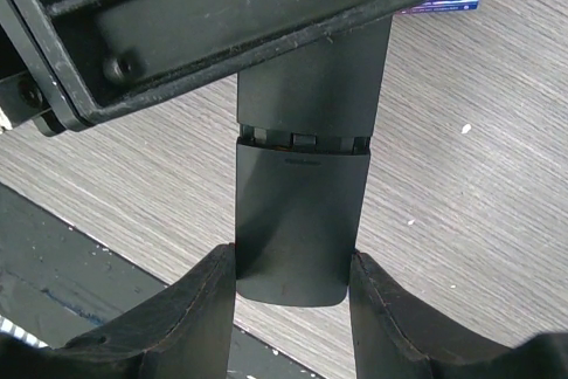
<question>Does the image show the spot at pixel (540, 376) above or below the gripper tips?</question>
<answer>below</answer>
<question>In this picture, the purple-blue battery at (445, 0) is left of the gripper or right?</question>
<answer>right</answer>
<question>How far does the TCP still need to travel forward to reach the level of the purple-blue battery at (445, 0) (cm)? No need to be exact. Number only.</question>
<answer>14</answer>
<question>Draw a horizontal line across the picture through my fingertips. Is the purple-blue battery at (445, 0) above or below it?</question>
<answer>above</answer>
